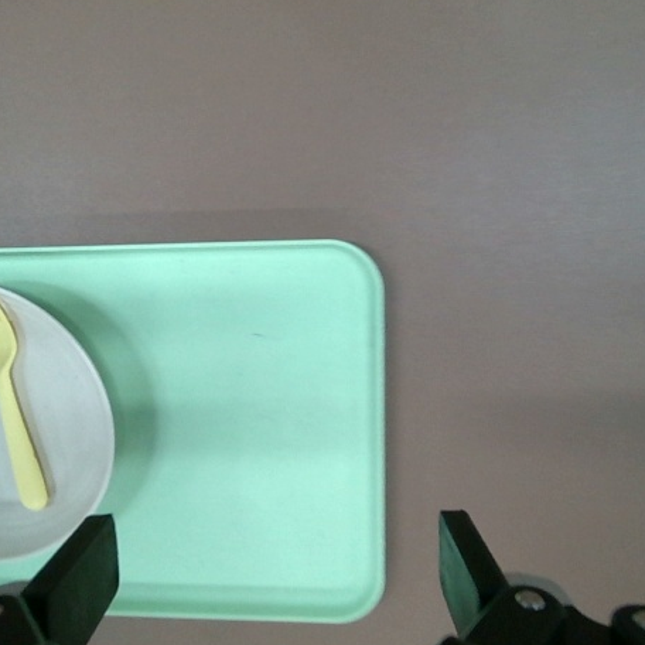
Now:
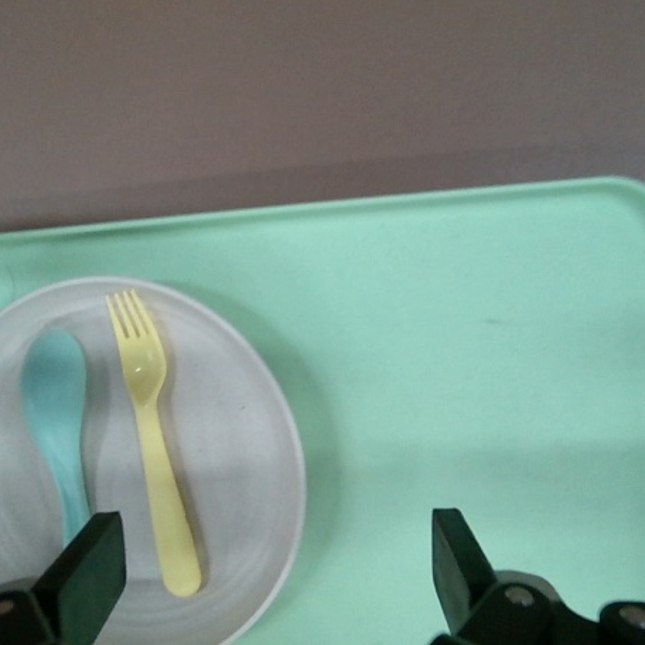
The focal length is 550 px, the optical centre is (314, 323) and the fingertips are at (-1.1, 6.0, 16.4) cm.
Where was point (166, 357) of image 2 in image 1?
[16, 338]
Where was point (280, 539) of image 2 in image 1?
[100, 469]
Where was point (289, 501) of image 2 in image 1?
[105, 444]
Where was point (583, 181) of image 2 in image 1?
[315, 242]
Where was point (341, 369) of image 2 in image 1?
[151, 356]
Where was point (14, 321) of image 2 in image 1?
out of view
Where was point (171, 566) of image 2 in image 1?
[26, 489]
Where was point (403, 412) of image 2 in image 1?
[196, 387]
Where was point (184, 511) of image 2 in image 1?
[33, 450]
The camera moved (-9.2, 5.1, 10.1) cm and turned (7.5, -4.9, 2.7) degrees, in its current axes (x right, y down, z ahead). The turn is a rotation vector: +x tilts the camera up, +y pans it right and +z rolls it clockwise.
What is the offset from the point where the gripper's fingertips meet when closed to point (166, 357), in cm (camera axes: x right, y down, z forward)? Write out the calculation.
Match in image 1: (16, 338)
Lens distortion: small
Corrected for the turn = (16, 338) rotated by (-7.5, 4.9, -2.7) degrees = (73, 421)
Shift in x = 73 - 166 = -93 px
Pixels from centre = 73 - 314 = -241 px
Depth = (focal length × move right - pixels from centre × move ahead) / shift = (550 × (-9.2) - (-241) × 10.1) / (-93) = (-5060 - (-2434.1)) / (-93) = -2625.9 / (-93) = 28.2 cm
Right of the camera = (x - centre x) × depth / focal length = (166 - 314) × 28.2 / 550 = -7.6 cm
Down from the camera = (y - centre y) × depth / focal length = (357 - 323) × 28.2 / 550 = 1.7 cm
Offset = (right, down, depth) - fingertips = (-7.6, 1.7, 28.2) - (-1.1, 6.0, 16.4) = (-6.5, -4.3, 11.8) cm
Is that point where the fingertips would close? no
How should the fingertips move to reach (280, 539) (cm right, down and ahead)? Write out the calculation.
Match in image 1: (100, 469)
Lens distortion: small
Corrected for the turn = (100, 469) rotated by (-7.5, 4.9, -2.7) degrees = (153, 553)
Shift in x = 153 - 280 = -127 px
Pixels from centre = 153 - 314 = -161 px
Depth = (focal length × move right - pixels from centre × move ahead) / shift = (550 × (-9.2) - (-161) × 10.1) / (-127) = (-5060 - (-1626.1)) / (-127) = -3433.9 / (-127) = 27.0 cm
Right of the camera = (x - centre x) × depth / focal length = (280 - 314) × 27.0 / 550 = -1.7 cm
Down from the camera = (y - centre y) × depth / focal length = (539 - 323) × 27.0 / 550 = 10.6 cm
Offset = (right, down, depth) - fingertips = (-1.7, 10.6, 27.0) - (-1.1, 6.0, 16.4) = (-0.6, 4.6, 10.6) cm
Is that point where the fingertips would close? no
